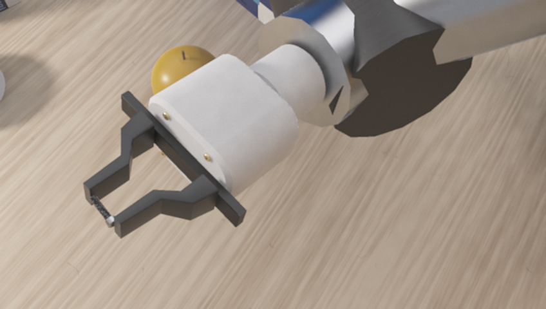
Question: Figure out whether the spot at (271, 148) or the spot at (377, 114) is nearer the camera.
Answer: The spot at (271, 148).

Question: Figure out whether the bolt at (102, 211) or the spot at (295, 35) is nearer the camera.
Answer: The bolt at (102, 211).

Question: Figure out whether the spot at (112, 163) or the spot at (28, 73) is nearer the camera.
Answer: The spot at (112, 163).

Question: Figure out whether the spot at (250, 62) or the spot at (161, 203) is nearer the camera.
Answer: The spot at (161, 203).

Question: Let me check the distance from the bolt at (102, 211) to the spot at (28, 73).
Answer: 302 millimetres.

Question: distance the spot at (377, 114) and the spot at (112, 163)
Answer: 189 millimetres.

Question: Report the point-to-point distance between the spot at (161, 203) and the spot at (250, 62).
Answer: 274 millimetres.

